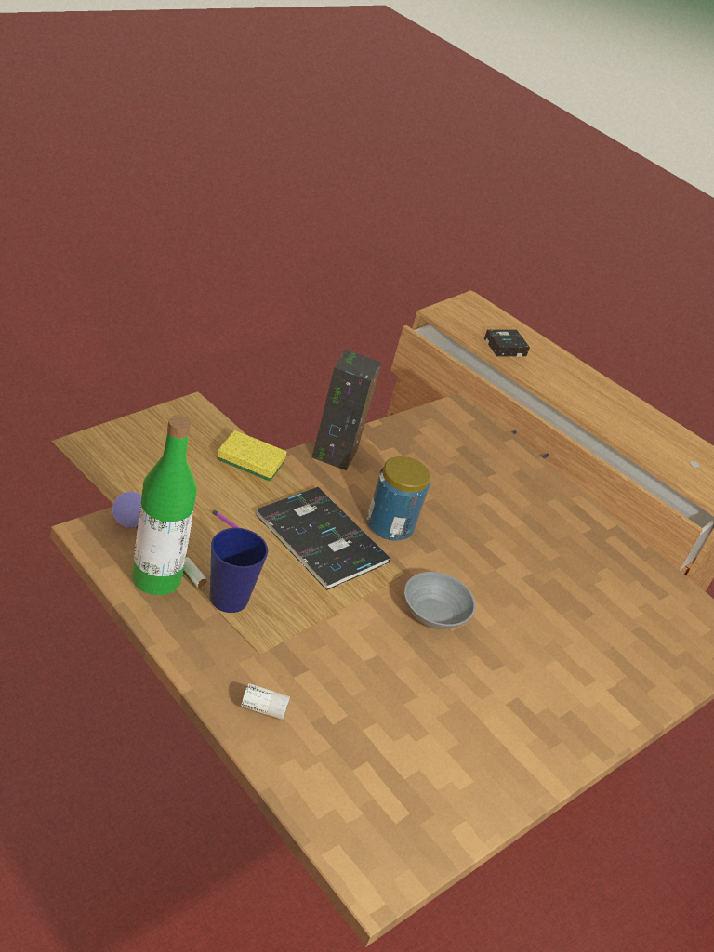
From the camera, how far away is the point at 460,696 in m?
1.614

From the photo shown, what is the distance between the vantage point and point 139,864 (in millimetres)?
2222

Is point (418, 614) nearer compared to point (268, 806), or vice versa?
point (268, 806)

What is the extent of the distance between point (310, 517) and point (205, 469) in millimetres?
207

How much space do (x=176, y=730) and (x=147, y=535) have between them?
1056 mm

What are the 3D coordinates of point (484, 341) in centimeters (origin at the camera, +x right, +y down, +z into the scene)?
(31.0, -32.5, 263.6)

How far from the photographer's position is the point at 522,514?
6.498 feet

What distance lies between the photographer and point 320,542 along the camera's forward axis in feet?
5.853

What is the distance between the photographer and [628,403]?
2564 millimetres

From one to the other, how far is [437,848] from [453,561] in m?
0.553

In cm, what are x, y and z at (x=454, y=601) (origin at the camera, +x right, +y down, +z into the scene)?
(15.6, 20.2, 175.0)

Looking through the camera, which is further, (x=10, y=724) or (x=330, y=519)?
(x=10, y=724)

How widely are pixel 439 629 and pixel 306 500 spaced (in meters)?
0.328

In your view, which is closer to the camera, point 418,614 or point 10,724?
point 418,614

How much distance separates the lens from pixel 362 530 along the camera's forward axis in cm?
182.9

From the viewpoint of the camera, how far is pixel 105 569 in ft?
5.425

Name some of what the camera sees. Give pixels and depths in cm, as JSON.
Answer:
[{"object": "bowl", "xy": [439, 600], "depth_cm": 175.6}, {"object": "cup", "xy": [231, 578], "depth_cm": 158.0}]

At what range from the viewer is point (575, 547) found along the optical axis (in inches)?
76.47
